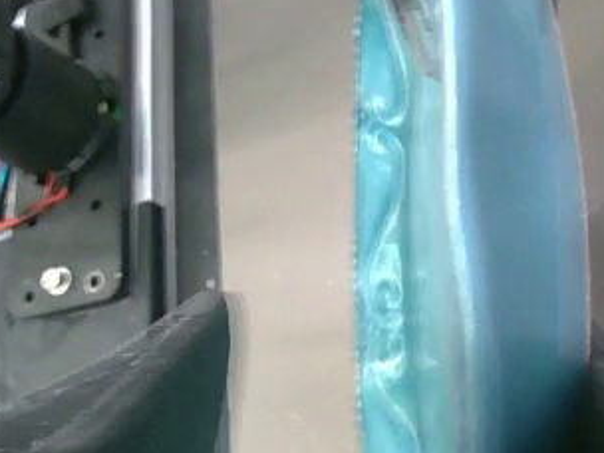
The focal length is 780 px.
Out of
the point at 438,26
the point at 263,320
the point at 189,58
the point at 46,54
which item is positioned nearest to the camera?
the point at 438,26

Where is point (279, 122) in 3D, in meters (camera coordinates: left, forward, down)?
(0.010, 0.382, -0.051)

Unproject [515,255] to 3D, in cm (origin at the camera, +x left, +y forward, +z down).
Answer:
(-2.7, 9.7, 0.4)

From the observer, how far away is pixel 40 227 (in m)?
0.420

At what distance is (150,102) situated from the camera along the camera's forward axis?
422 mm

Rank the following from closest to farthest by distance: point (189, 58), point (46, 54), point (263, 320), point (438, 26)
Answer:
point (438, 26) → point (263, 320) → point (46, 54) → point (189, 58)

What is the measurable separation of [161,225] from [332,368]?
12.6 centimetres

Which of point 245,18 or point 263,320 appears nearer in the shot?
point 263,320

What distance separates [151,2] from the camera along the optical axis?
1.455 ft

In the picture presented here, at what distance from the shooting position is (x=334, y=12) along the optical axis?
0.384 metres

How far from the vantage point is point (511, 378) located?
9.7 cm

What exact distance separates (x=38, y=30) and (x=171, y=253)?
15.8 centimetres

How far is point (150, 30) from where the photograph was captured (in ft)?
1.431

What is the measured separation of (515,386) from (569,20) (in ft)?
0.873

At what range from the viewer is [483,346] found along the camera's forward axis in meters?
0.094

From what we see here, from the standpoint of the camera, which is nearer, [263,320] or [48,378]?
[263,320]

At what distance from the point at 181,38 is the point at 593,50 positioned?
228 millimetres

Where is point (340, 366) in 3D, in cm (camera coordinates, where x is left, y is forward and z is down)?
(-1.7, 33.2, 5.9)

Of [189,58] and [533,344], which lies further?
[189,58]

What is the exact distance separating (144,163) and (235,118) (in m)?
0.054

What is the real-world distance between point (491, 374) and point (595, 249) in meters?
0.219

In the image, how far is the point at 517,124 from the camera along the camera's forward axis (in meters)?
0.100

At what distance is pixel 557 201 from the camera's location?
10.3 cm
